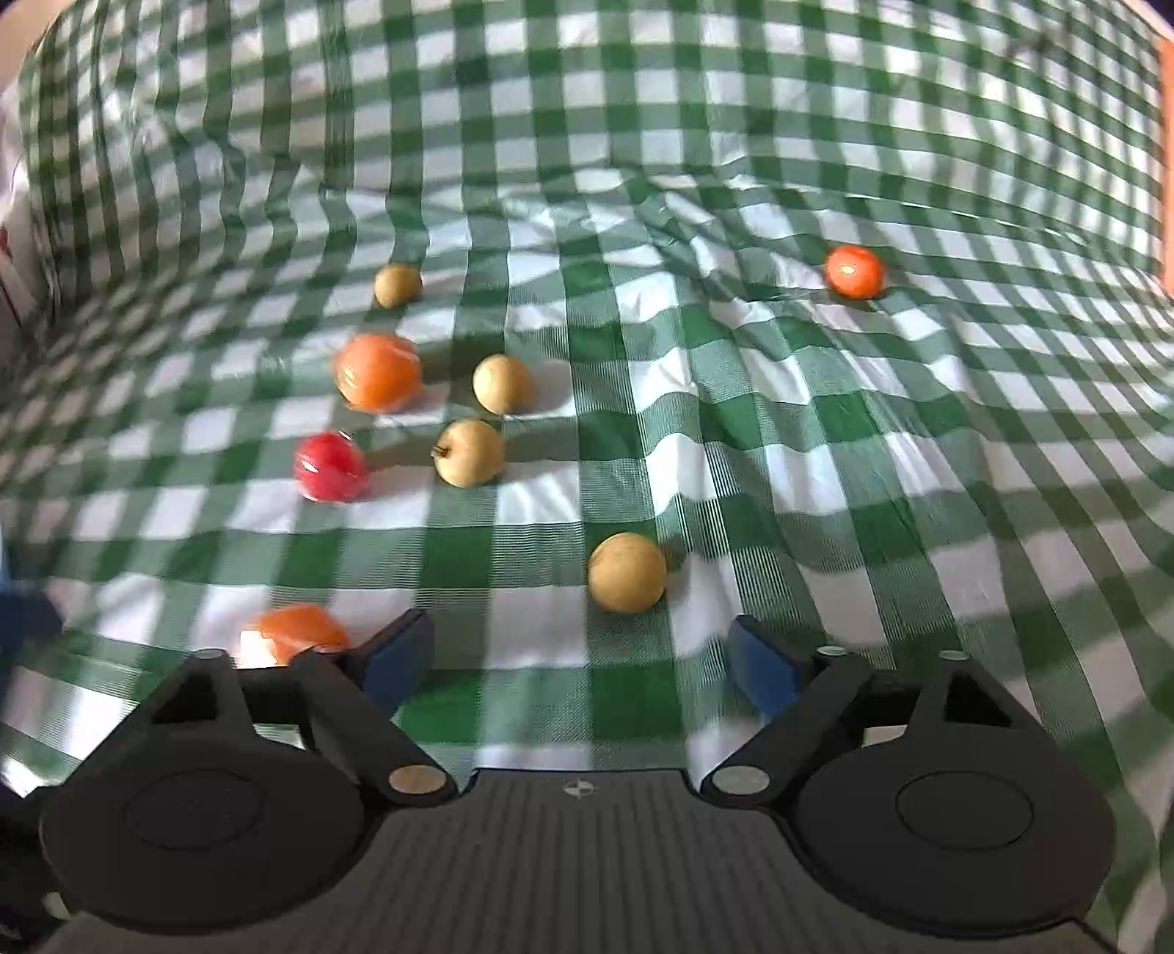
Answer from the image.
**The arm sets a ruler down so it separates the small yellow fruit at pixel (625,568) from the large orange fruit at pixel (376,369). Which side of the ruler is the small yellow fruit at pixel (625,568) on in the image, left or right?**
Right

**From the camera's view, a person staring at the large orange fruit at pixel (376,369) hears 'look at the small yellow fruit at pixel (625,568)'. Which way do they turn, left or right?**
Right

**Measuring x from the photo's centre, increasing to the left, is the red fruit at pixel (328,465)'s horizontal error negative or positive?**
Positive

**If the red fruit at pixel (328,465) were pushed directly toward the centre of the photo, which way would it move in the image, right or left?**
Right

